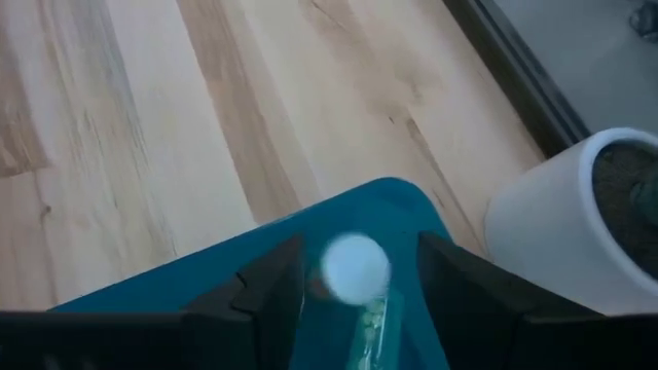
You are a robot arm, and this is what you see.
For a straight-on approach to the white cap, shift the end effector 0.1 in left and 0.7 in down.
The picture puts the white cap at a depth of 5.0 in.
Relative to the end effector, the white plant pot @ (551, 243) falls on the right.
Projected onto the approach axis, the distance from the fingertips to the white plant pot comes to 2.2 in.
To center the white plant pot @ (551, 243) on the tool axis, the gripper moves 4.1 in right and 1.2 in down.
